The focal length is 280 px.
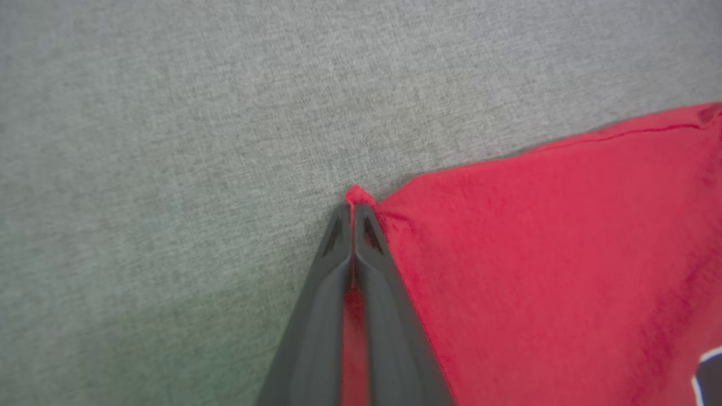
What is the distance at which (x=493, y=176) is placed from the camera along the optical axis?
0.332 ft

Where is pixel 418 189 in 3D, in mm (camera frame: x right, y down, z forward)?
(20, -1, 98)

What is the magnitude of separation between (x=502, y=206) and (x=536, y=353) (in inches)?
2.04

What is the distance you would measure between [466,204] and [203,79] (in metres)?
0.107

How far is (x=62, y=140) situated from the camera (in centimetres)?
9.6

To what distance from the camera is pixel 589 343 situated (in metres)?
0.095

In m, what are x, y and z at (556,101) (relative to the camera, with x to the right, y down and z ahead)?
(0.078, -0.037, 0.108)

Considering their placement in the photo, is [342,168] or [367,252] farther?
[342,168]

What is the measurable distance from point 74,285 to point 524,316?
15.5 centimetres

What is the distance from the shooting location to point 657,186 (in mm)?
105

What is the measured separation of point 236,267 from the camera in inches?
3.69

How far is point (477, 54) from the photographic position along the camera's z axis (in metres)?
0.109

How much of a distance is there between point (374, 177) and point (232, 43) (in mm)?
75

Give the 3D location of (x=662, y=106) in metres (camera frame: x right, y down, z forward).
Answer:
(0.129, -0.037, 0.112)

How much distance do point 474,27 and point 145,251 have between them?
0.149 meters

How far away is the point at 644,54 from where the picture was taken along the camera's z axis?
115mm

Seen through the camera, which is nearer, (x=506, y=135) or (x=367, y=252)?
(x=367, y=252)

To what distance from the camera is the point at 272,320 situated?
3.65 inches

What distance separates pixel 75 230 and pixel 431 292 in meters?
0.125

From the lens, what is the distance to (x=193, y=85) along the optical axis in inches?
3.98
